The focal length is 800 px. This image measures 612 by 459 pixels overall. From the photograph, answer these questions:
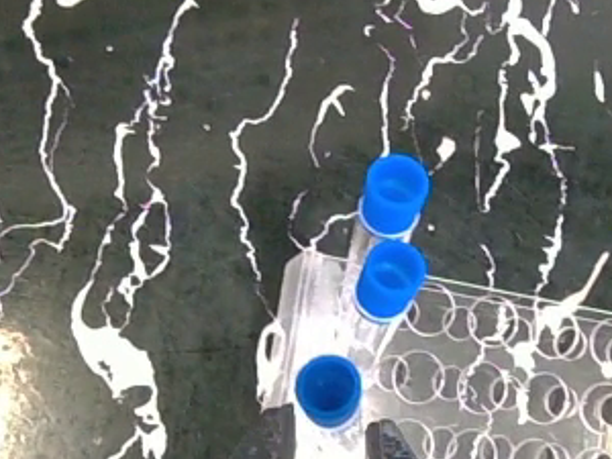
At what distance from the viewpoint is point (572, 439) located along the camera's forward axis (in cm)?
25.0

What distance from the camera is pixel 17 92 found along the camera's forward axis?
24.0 cm

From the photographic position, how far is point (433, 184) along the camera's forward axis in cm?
25.6

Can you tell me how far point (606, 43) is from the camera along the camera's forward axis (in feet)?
0.90

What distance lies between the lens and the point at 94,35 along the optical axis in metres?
0.25

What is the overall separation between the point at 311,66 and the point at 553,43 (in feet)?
0.27

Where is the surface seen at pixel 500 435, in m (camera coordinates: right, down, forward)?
(0.063, 0.066, 0.247)

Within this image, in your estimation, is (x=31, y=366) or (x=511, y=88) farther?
(x=511, y=88)

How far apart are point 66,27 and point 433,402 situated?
157 millimetres

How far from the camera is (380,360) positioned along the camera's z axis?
0.801 feet

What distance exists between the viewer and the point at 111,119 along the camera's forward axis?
0.797 ft

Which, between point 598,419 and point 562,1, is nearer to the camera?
point 598,419

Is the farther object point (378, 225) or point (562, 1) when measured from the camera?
point (562, 1)

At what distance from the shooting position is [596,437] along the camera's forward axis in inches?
9.86

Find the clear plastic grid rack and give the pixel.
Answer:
[572,431]

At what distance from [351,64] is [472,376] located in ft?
0.35

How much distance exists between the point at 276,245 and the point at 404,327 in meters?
0.05

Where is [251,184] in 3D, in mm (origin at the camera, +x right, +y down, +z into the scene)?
(-16, -13, 247)
